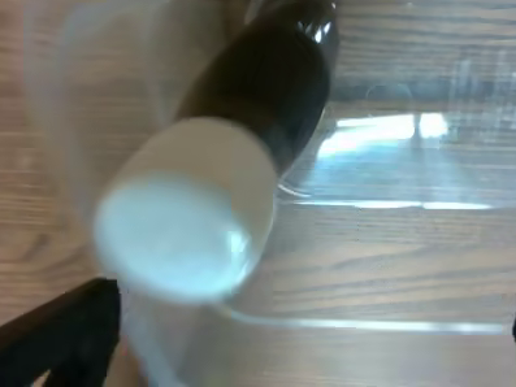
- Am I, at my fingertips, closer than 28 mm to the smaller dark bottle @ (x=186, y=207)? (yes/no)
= No.
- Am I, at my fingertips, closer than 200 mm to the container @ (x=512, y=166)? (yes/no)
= Yes.
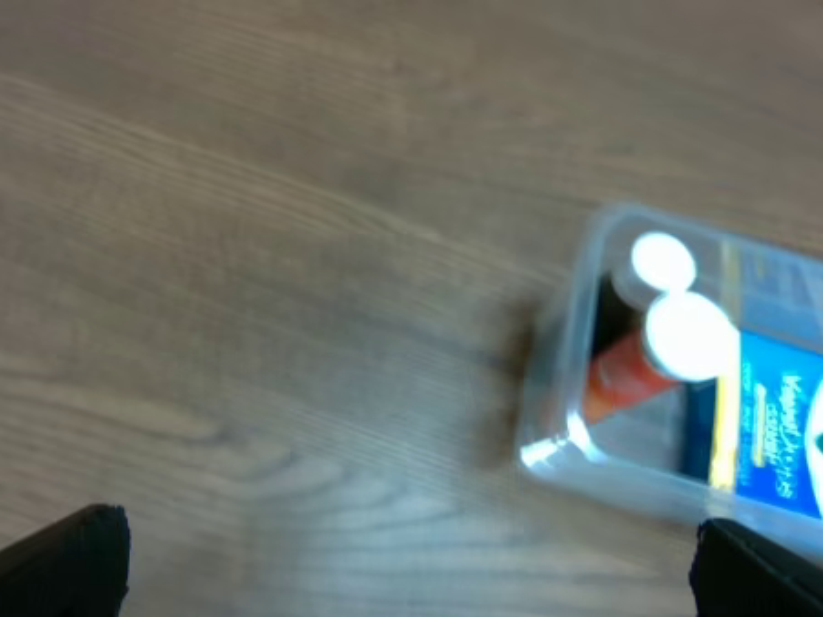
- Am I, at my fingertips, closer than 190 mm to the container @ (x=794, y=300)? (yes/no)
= No.
